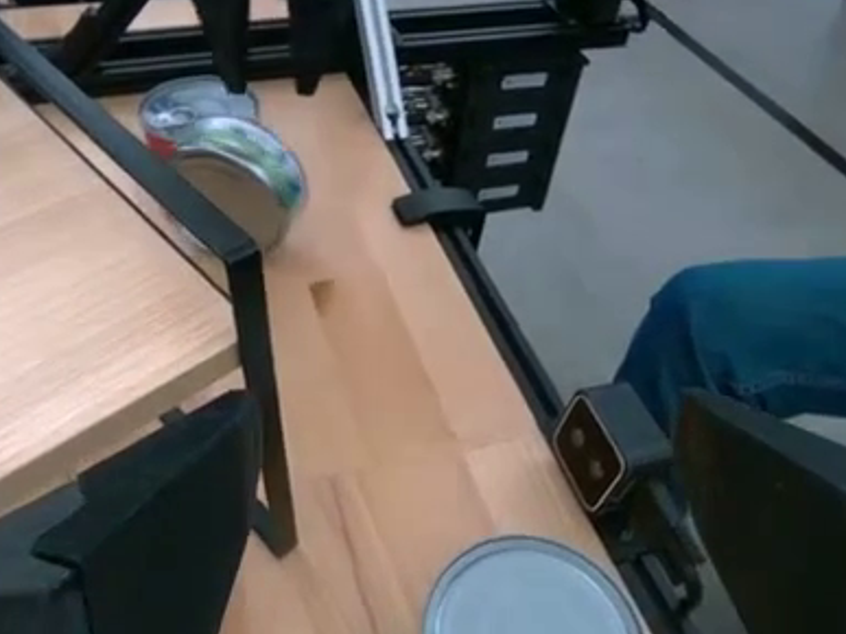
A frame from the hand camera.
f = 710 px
Distance from the claw tips to the plain silver-topped tin at column 534, row 617 is estimated at 19.9 cm.
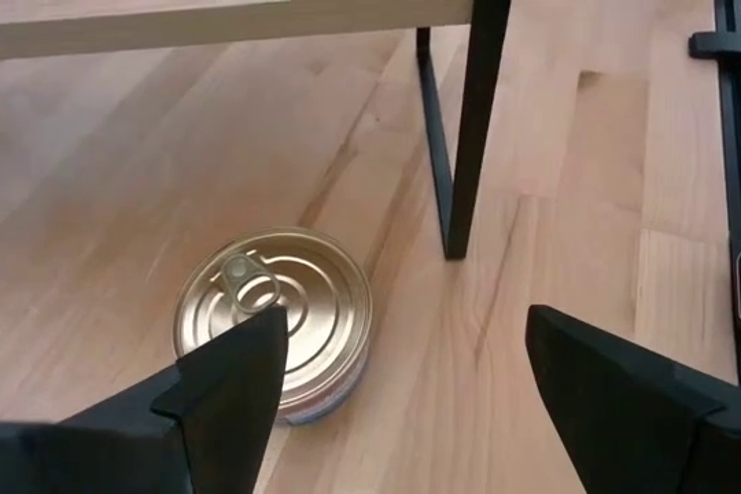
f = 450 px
Distance from the claw tips to the shelf leg at column 472, row 137 is estimated at 9.9 cm.
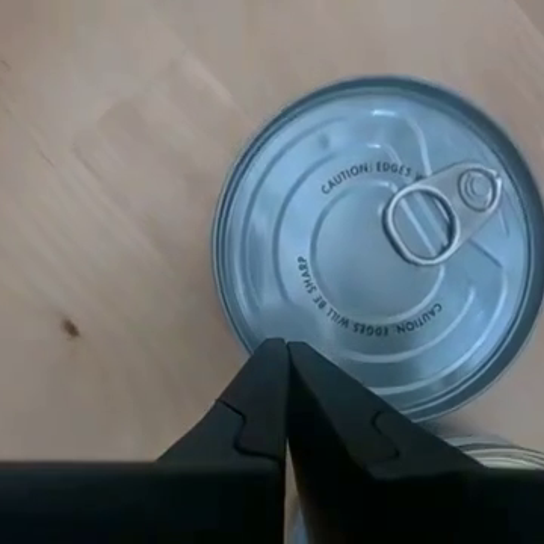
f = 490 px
Distance from the claw tips to the silver pull-tab tin at column 381, row 241 is estimated at 5.7 cm.
